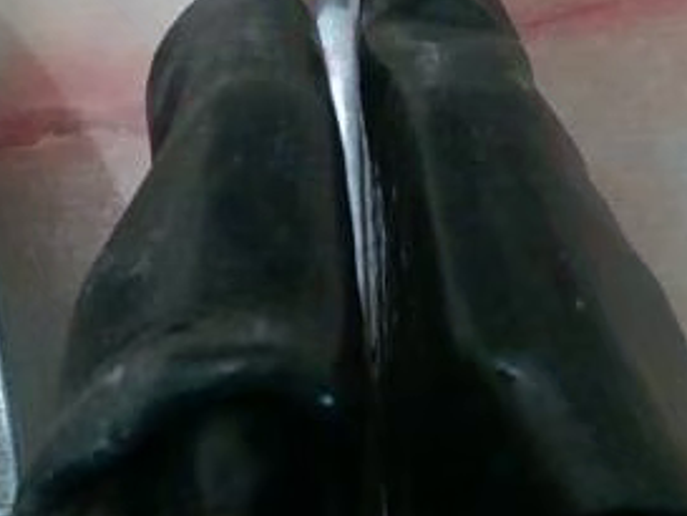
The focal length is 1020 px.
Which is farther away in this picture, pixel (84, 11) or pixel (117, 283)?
pixel (84, 11)

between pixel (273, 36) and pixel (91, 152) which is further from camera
pixel (91, 152)

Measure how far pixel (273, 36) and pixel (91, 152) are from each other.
about 0.036 metres

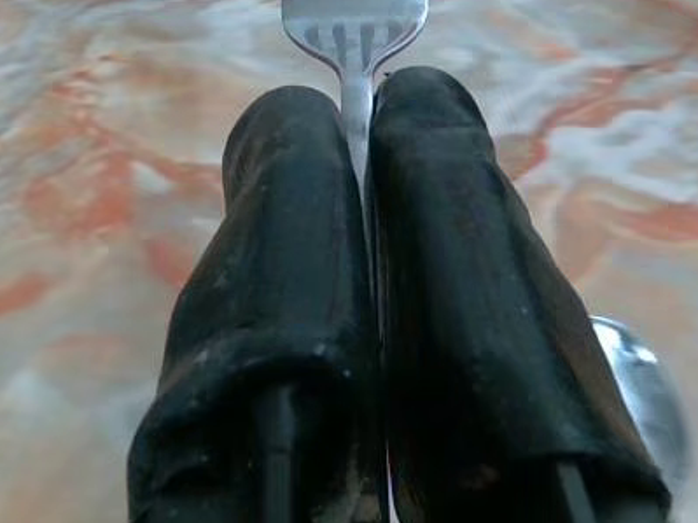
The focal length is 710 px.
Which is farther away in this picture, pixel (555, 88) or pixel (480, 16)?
pixel (480, 16)

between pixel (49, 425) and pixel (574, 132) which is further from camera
pixel (574, 132)

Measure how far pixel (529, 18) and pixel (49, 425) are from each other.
about 0.388 metres

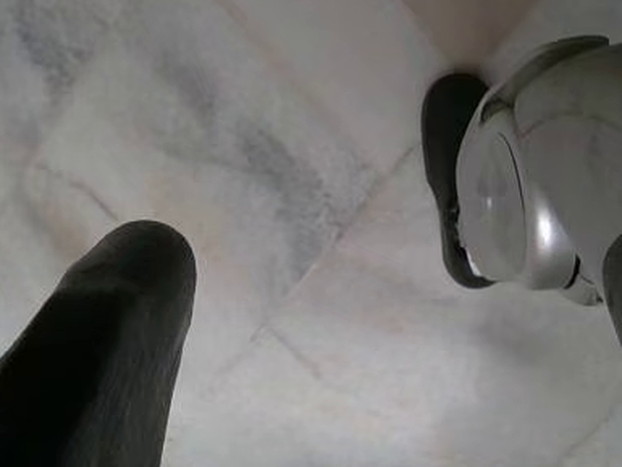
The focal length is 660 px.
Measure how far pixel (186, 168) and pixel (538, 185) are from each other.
about 0.454 metres

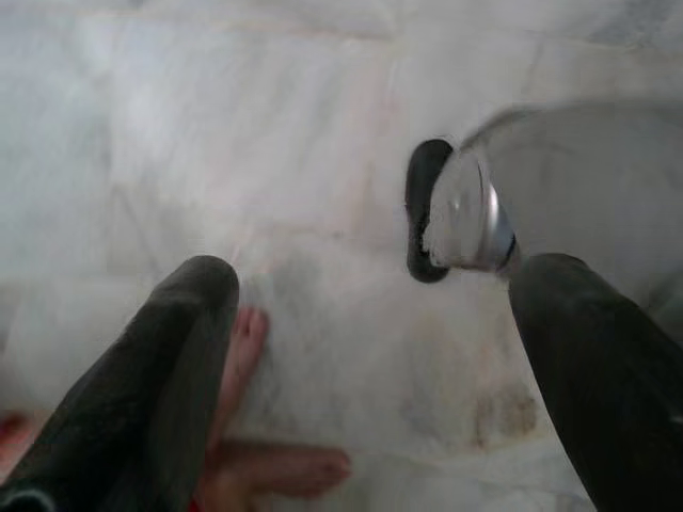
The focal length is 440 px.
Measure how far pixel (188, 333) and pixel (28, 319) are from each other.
about 0.706 metres

